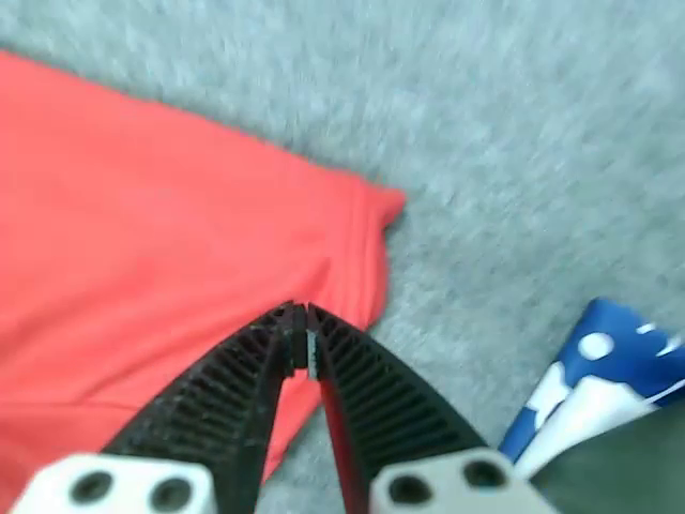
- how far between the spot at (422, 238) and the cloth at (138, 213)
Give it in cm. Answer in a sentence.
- From the spot at (422, 238) to the cloth at (138, 213) it is 11.4 cm.
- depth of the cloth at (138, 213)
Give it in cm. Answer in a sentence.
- Measured from the camera, the cloth at (138, 213) is 19.2 cm away.
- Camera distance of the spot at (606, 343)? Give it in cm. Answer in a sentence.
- The scene depth at the spot at (606, 343) is 19.8 cm.
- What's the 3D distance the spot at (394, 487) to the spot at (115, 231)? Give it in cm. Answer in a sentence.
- The actual distance between the spot at (394, 487) and the spot at (115, 231) is close to 15.9 cm.
